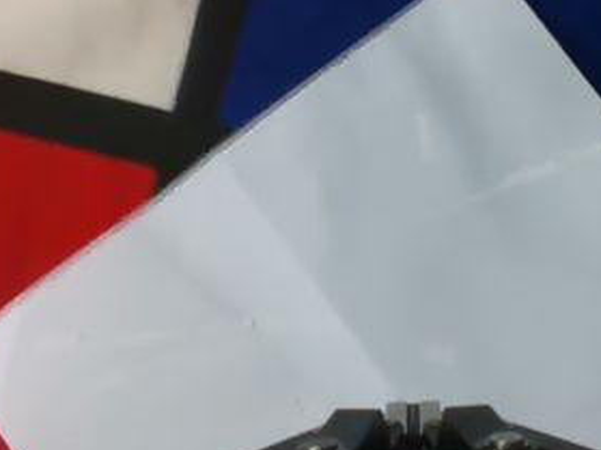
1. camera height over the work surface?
The camera is at 0.423 m.
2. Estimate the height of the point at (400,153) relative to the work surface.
Its height is 0.000 m.
